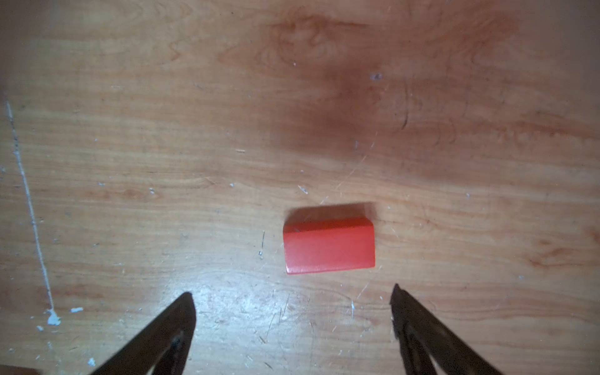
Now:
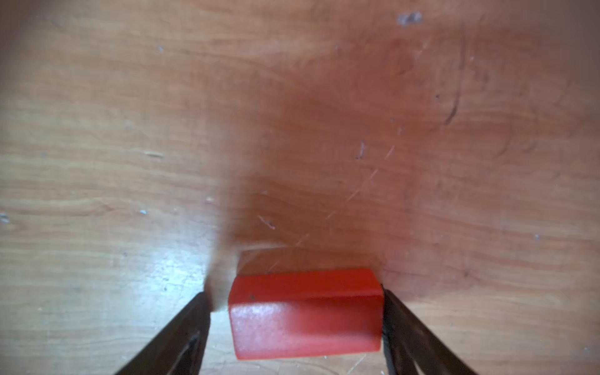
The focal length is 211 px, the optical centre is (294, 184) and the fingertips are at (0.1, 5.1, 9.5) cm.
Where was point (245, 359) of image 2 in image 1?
[293, 273]
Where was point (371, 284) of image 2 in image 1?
[366, 223]
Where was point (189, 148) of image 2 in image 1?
[260, 147]
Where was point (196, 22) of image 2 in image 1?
[268, 82]
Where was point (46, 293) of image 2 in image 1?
[166, 239]
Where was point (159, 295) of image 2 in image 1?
[235, 239]
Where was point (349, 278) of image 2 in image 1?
[353, 221]
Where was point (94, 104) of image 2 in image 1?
[212, 125]
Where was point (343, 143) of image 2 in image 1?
[345, 141]
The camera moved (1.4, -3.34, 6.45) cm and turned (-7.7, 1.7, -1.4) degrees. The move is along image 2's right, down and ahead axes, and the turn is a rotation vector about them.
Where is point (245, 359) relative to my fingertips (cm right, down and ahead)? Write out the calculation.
In image 1: (293, 273)
Lens distortion: small
Without the rotation = (293, 273) rotated by (7.7, -1.7, 1.4) degrees = (285, 241)
Shift in y = 241 − 359 = -118 px
Pixels from centre = 241 − 184 = 57 px
Depth = (focal length × move down − pixels from centre × move ahead) ÷ shift = (211 × (-3.34) − 57 × 6.45) ÷ (-118) = (-704.74 − 367.65) ÷ (-118) = -1072.39 ÷ (-118) = 9.1 cm
Right of the camera ≈ -2.1 cm
Down from the camera ≈ 7.1 cm
From the fingertips = (right, down, depth) − fingertips = (-2.1, 7.1, 9.1) − (0.1, 5.1, 9.5) = (-2.2, 2.0, -0.4) cm
Would the fingertips close on that exact spot? maybe
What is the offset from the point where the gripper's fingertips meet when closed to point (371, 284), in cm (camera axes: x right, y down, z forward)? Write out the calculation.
In image 1: (366, 223)
Lens distortion: small
Without the rotation = (366, 223) rotated by (7.7, -1.7, 1.4) degrees = (357, 196)
Shift in y = 196 − 284 = -88 px
Pixels from centre = 196 − 184 = 12 px
Depth = (focal length × move down − pixels from centre × move ahead) ÷ shift = (211 × (-3.34) − 12 × 6.45) ÷ (-88) = (-704.74 − 77.4) ÷ (-88) = -782.14 ÷ (-88) = 8.9 cm
Right of the camera ≈ 3.3 cm
Down from the camera ≈ 3.9 cm
From the fingertips = (right, down, depth) − fingertips = (3.3, 3.9, 8.9) − (0.1, 5.1, 9.5) = (3.2, -1.2, -0.6) cm
Would the fingertips close on that exact spot? maybe
